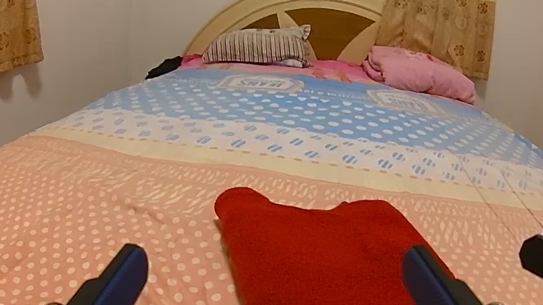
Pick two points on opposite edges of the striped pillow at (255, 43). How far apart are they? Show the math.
Real span ≈ 55.2 cm
Endpoints: (212, 42), (309, 46)
Span in pixels = sqrt((309 - 212)^2 + (46 - 42)^2) = 97 px
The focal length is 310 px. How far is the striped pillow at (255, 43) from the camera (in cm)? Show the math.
Depth = focal length * real span / span in pixels = 310 * 55.2 / 97 = 176.4 cm
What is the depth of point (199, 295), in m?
0.272
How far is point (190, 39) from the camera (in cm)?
199.0
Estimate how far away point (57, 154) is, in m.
0.506
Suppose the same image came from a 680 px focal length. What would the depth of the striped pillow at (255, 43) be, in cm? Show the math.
Depth = focal length * real span / span in pixels = 680 * 55.2 / 97 = 387.0 cm
